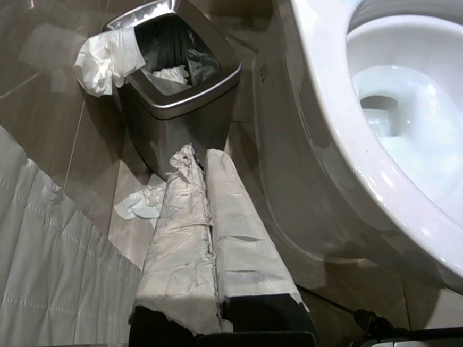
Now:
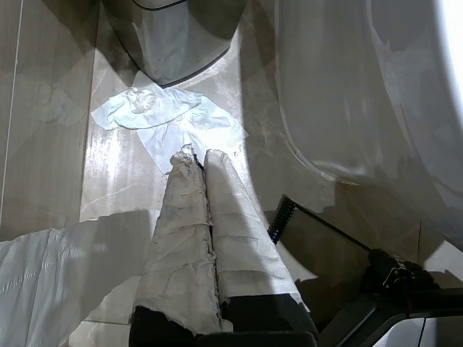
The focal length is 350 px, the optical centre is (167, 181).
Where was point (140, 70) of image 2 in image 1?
[153, 173]
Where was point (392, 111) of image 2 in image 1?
[319, 166]
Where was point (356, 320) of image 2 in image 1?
out of view
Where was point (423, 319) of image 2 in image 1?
[392, 344]
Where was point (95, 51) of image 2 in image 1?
[120, 162]
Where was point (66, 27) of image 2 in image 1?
[103, 139]
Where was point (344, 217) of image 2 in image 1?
[334, 292]
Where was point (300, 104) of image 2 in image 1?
[280, 194]
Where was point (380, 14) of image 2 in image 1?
[301, 112]
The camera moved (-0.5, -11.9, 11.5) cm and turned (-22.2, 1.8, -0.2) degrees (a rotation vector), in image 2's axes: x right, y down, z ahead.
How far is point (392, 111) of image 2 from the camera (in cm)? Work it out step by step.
In image 1: (319, 166)
Lens distortion: small
With the camera's turn undone = (319, 166) rotated by (22.2, -1.8, 0.2) degrees = (320, 22)
Parallax in y = 22 - 111 = -89 px
Pixels from centre = 22 - 181 = -159 px
Depth = (focal length * move down - pixels from centre * move ahead) / parallax = (350 * (-11.9) - (-159) * 11.5) / (-89) = (-4165 - (-1828.5)) / (-89) = -2336.5 / (-89) = 26.3 cm
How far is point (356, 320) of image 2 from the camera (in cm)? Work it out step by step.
In image 1: out of view, so can't triangulate
Depth by eye ≈ 39.6 cm
